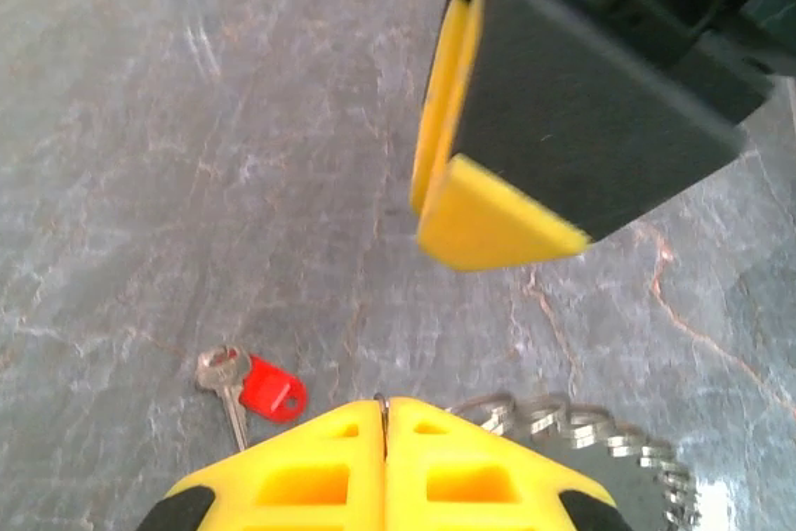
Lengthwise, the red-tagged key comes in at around 3.1 centimeters.
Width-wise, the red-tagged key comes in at 2.2 centimeters.
